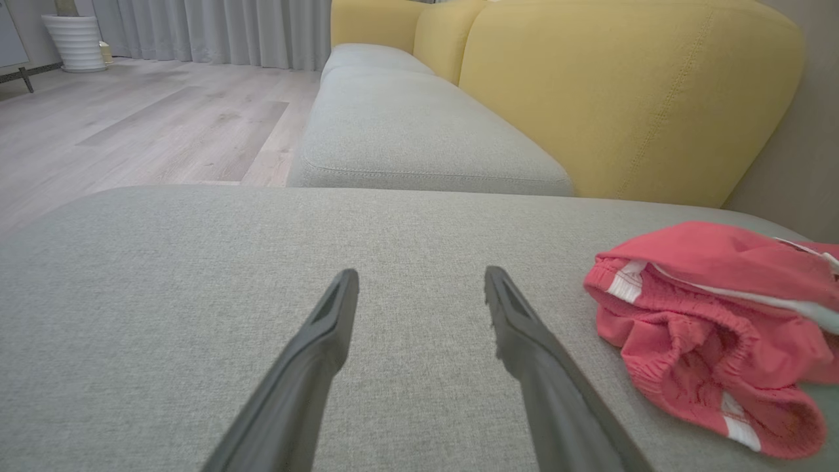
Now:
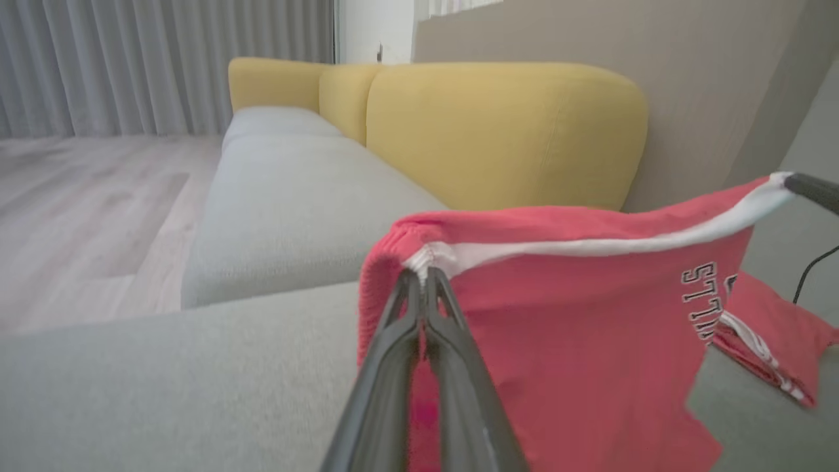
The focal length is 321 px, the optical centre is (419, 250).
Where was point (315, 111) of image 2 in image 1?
[409, 51]
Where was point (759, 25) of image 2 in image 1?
out of view
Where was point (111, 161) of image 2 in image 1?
[222, 86]
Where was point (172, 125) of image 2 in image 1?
[274, 59]
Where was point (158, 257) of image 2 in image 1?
[259, 171]
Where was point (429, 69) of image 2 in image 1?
[540, 1]
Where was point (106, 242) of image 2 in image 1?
[217, 153]
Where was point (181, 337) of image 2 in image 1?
[298, 199]
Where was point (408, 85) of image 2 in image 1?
[516, 18]
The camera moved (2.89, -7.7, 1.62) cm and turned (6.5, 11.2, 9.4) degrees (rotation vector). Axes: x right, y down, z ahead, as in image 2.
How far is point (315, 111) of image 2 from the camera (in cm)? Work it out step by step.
Same point in image 1: (409, 51)
Lens distortion: small
With the camera's turn undone = (409, 51) rotated by (-6.5, -11.2, -9.4) degrees = (319, 102)
Disparity in y = 102 − 111 = -9 px, too small to triangulate
Estimated depth ≈ 250.4 cm
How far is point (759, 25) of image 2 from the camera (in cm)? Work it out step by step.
Same point in image 1: out of view, so can't triangulate
Estimated depth ≈ 50.8 cm
